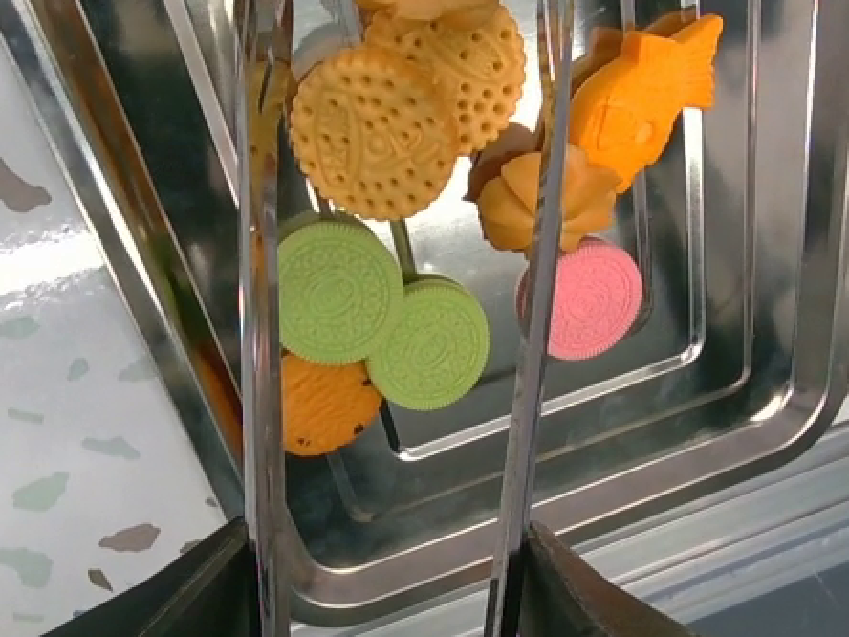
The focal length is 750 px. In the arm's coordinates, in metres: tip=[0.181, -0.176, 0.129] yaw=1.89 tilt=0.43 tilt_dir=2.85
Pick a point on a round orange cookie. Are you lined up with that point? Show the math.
Round orange cookie: pixel (329, 402)
Spot straight below the gripper: (318, 338)
Offset right in the picture ≈ 0.004 m
Offset up in the picture ≈ -0.028 m
Picture right, in the arm's axes = (cos(yaw), sin(yaw)) = (cos(1.89), sin(1.89)) = (-0.314, 0.949)
Picture up, in the arm's axes = (-sin(yaw), cos(yaw)) = (-0.949, -0.314)
Move = offset right × picture right + offset up × picture up = 0.004 × (-0.314, 0.949) + (-0.028) × (-0.949, -0.314) = (0.025, 0.013) m
Goal = tip + move = (0.181, -0.176) + (0.025, 0.013) = (0.206, -0.163) m
Length of the move = √(0.025² + 0.013²) = 0.028 m
Lined up (within 0.02 m)? 0.028 ≥ 0.02, so no
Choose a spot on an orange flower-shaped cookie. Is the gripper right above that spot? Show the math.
Orange flower-shaped cookie: pixel (589, 186)
Spot straight below the gripper: (318, 338)
Offset right in the picture ≈ 0.084 m
Offset up in the picture ≈ 0.044 m
Picture right, in the arm's axes = (cos(yaw), sin(yaw)) = (cos(1.89), sin(1.89)) = (-0.314, 0.949)
Picture up, in the arm's axes = (-sin(yaw), cos(yaw)) = (-0.949, -0.314)
Move = offset right × picture right + offset up × picture up = 0.084 × (-0.314, 0.949) + 0.044 × (-0.949, -0.314) = (-0.068, 0.066) m
Goal = tip + move = (0.181, -0.176) + (-0.068, 0.066) = (0.113, -0.110) m
Length of the move = √((-0.068)² + 0.066²) = 0.095 m
Lined up (within 0.02 m)? 0.095 ≥ 0.02, so no
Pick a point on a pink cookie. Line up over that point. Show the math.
Pink cookie: pixel (597, 291)
Spot straight below the gripper: (318, 338)
Offset right in the picture ≈ 0.100 m
Offset up in the picture ≈ 0.003 m
Picture right, in the arm's axes = (cos(yaw), sin(yaw)) = (cos(1.89), sin(1.89)) = (-0.314, 0.949)
Picture up, in the arm's axes = (-sin(yaw), cos(yaw)) = (-0.949, -0.314)
Move = offset right × picture right + offset up × picture up = 0.100 × (-0.314, 0.949) + 0.003 × (-0.949, -0.314) = (-0.034, 0.094) m
Goal = tip + move = (0.181, -0.176) + (-0.034, 0.094) = (0.147, -0.082) m
Length of the move = √((-0.034)² + 0.094²) = 0.100 m
Lined up to begin with (within 0.02 m)? 0.100 ≥ 0.02, so no
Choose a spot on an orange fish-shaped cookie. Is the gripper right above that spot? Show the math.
Orange fish-shaped cookie: pixel (628, 106)
Spot straight below the gripper: (318, 338)
Offset right in the picture ≈ 0.096 m
Offset up in the picture ≈ 0.066 m
Picture right, in the arm's axes = (cos(yaw), sin(yaw)) = (cos(1.89), sin(1.89)) = (-0.314, 0.949)
Picture up, in the arm's axes = (-sin(yaw), cos(yaw)) = (-0.949, -0.314)
Move = offset right × picture right + offset up × picture up = 0.096 × (-0.314, 0.949) + 0.066 × (-0.949, -0.314) = (-0.093, 0.070) m
Goal = tip + move = (0.181, -0.176) + (-0.093, 0.070) = (0.088, -0.106) m
Length of the move = √((-0.093)² + 0.070²) = 0.116 m
Lined up (within 0.02 m)? 0.116 ≥ 0.02, so no
